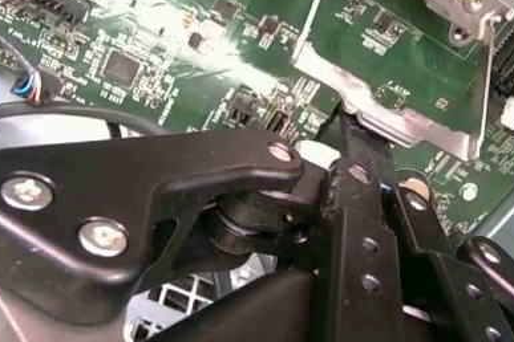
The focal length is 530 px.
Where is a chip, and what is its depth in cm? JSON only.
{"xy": [121, 69], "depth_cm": 19.3}
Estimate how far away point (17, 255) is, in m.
0.064
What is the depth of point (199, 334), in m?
0.066
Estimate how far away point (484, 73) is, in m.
0.187
